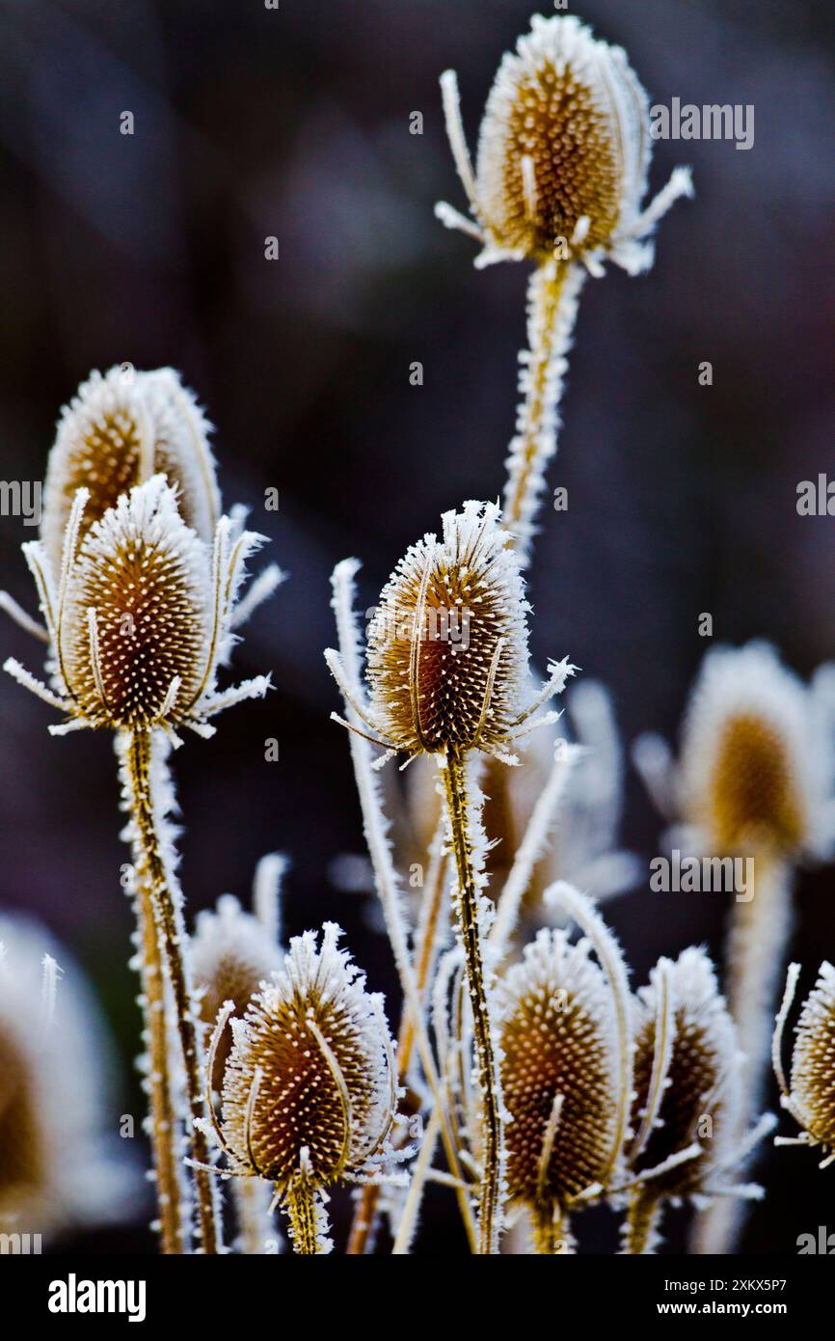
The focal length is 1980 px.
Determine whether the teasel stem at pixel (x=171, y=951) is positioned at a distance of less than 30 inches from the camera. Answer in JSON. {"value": true}
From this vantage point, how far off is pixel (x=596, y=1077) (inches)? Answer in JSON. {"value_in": 20.6}
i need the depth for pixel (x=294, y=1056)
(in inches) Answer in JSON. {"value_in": 18.9}
